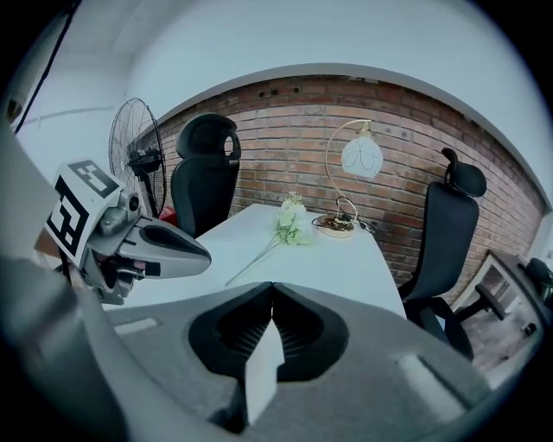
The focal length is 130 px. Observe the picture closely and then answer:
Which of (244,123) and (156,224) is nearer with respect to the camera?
(156,224)

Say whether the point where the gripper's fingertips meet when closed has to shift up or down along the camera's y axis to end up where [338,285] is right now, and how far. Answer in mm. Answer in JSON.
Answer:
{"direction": "down", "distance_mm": 96}

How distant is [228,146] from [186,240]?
0.789 m

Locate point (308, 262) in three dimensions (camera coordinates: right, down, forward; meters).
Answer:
(0.085, 0.113, 0.332)

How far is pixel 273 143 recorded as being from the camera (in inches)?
25.27

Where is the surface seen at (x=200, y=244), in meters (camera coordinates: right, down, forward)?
(-0.101, 0.034, 0.159)

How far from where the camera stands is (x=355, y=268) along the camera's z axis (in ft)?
1.005

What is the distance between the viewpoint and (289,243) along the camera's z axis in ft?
1.268

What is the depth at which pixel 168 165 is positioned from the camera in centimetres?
103.9

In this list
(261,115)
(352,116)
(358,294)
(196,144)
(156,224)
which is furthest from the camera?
(261,115)

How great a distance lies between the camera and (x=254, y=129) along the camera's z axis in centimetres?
64.6

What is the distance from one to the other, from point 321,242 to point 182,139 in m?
0.553

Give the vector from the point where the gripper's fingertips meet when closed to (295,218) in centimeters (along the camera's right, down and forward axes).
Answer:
(6.6, -5.4, 27.6)

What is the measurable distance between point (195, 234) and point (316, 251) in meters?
0.402

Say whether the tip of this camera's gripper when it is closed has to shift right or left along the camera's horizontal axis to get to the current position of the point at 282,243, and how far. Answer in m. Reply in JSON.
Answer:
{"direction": "right", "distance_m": 0.030}

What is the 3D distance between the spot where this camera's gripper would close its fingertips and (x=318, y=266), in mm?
251

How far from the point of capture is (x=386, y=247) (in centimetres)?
61.0

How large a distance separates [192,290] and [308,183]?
0.644 meters

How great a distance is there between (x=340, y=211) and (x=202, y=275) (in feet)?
2.158

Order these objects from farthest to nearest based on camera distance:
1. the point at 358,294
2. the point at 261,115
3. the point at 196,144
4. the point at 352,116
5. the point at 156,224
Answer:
1. the point at 261,115
2. the point at 352,116
3. the point at 196,144
4. the point at 358,294
5. the point at 156,224

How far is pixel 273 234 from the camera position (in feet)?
1.471

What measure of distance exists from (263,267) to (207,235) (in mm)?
250

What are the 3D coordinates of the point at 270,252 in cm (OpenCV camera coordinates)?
(-1.4, 9.5, 36.6)

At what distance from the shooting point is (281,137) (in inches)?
24.26

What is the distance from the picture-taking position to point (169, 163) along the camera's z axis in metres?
1.025

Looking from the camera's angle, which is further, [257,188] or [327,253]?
[257,188]

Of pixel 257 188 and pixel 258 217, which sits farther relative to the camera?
pixel 257 188
